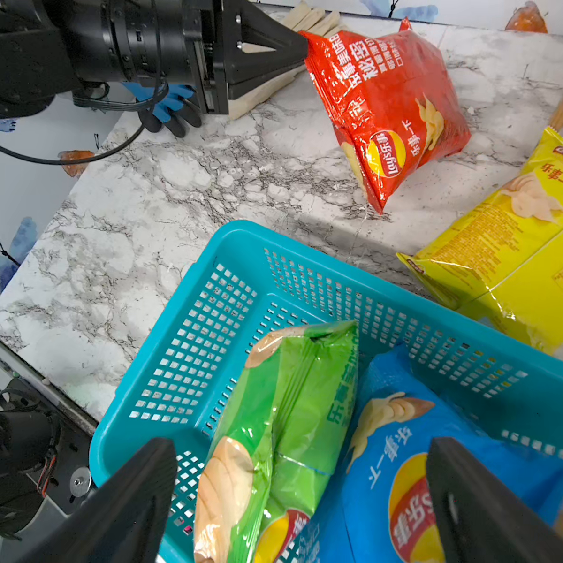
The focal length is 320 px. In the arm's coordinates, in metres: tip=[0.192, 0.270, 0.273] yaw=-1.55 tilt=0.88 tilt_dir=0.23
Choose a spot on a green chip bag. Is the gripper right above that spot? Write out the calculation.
Green chip bag: at (288, 411)
Going straight down, the gripper lands at: (329, 442)
Gap right in the picture: about -0.021 m
Gap up in the picture: about 0.013 m
Picture right, in the arm's axes = (cos(yaw), sin(yaw)) = (cos(-1.55), sin(-1.55)) = (0.021, -1.000)
Picture up, in the arm's axes = (-sin(yaw), cos(yaw)) = (1.000, 0.021)
Move = gap right * picture right + gap up * picture up = -0.021 * (0.021, -1.000) + 0.013 * (1.000, 0.021) = (0.013, 0.021) m
Target = tip + move = (0.192, 0.270) + (0.013, 0.021) = (0.205, 0.291) m
Length of the move = sqrt(0.013^2 + 0.021^2) = 0.025 m
Lined up (within 0.02 m)? 0.025 >= 0.02, so no
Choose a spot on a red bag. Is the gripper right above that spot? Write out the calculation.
Red bag: at (382, 80)
Going straight down, the gripper lands at: (329, 442)
Gap right in the picture: about 0.051 m
Gap up in the picture: about 0.254 m
Picture right, in the arm's axes = (cos(yaw), sin(yaw)) = (cos(-1.55), sin(-1.55)) = (0.021, -1.000)
Picture up, in the arm's axes = (-sin(yaw), cos(yaw)) = (1.000, 0.021)
Move = gap right * picture right + gap up * picture up = 0.051 * (0.021, -1.000) + 0.254 * (1.000, 0.021) = (0.255, -0.046) m
Target = tip + move = (0.192, 0.270) + (0.255, -0.046) = (0.447, 0.224) m
Length of the move = sqrt(0.255^2 + (-0.046)^2) = 0.259 m
Lined up (within 0.02 m)? 0.259 >= 0.02, so no
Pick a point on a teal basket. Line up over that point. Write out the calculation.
Teal basket: at (260, 284)
Going straight down, the gripper lands at: (329, 442)
Gap right in the picture: about -0.102 m
Gap up in the picture: about 0.153 m
Picture right, in the arm's axes = (cos(yaw), sin(yaw)) = (cos(-1.55), sin(-1.55)) = (0.021, -1.000)
Picture up, in the arm's axes = (-sin(yaw), cos(yaw)) = (1.000, 0.021)
Move = gap right * picture right + gap up * picture up = -0.102 * (0.021, -1.000) + 0.153 * (1.000, 0.021) = (0.151, 0.105) m
Target = tip + move = (0.192, 0.270) + (0.151, 0.105) = (0.343, 0.375) m
Length of the move = sqrt(0.151^2 + 0.105^2) = 0.184 m
Lined up before the move (within 0.02 m)? 0.184 >= 0.02, so no
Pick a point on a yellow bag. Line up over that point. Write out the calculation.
Yellow bag: at (554, 247)
Going straight down, the gripper lands at: (329, 442)
Gap right in the picture: about 0.193 m
Gap up in the picture: about 0.146 m
Picture right, in the arm's axes = (cos(yaw), sin(yaw)) = (cos(-1.55), sin(-1.55)) = (0.021, -1.000)
Picture up, in the arm's axes = (-sin(yaw), cos(yaw)) = (1.000, 0.021)
Move = gap right * picture right + gap up * picture up = 0.193 * (0.021, -1.000) + 0.146 * (1.000, 0.021) = (0.150, -0.190) m
Target = tip + move = (0.192, 0.270) + (0.150, -0.190) = (0.342, 0.080) m
Length of the move = sqrt(0.150^2 + (-0.190)^2) = 0.242 m
Lined up before the move (within 0.02 m)? 0.242 >= 0.02, so no
